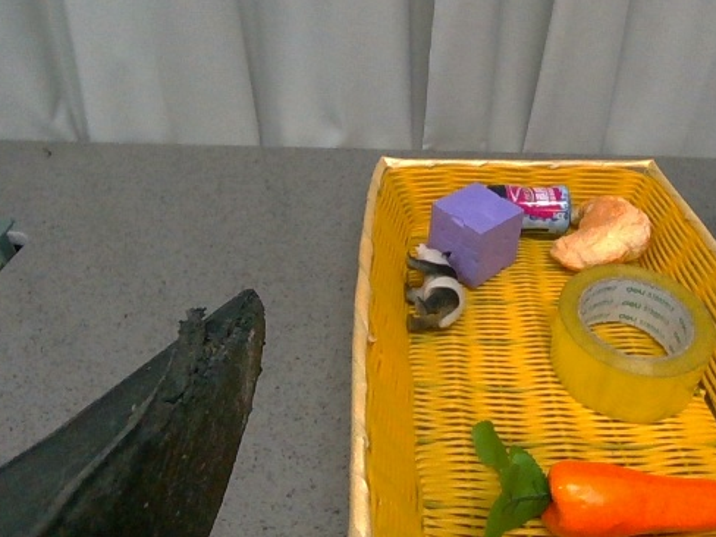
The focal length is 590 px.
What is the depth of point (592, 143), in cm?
73.6
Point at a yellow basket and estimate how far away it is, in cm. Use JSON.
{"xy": [363, 358], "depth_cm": 35.1}
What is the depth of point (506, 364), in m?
0.441
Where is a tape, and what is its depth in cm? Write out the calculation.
Position in the image: (624, 383)
Edges: (556, 312), (702, 374)
Apparent size = sqrt((702 - 556)**2 + (374 - 312)**2) = 159 px
Actual size ~ 10.3 cm
Distance = focal length * actual size / apparent size = 590 * 10.3 / 159 = 38.2 cm
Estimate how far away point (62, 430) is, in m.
0.067
